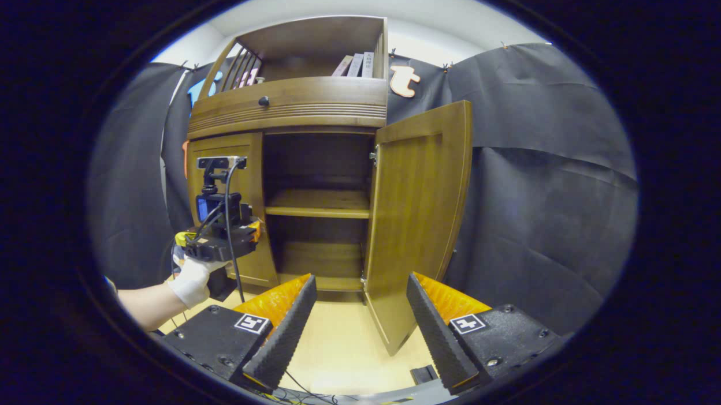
[INFO] viewer distance to the surface at 242,152: 0.372 m
[INFO] estimated depth of the surface at 339,75: 0.525 m
[INFO] the surface at 479,192 ↔ the surface at 486,258 distance: 0.374 m
[INFO] the surface at 479,192 distance from lens: 0.795 m
[INFO] more remote of the surface at 486,258 and the surface at 266,245: the surface at 486,258
[INFO] d_depth(the surface at 344,318, the surface at 379,210): 0.080 m
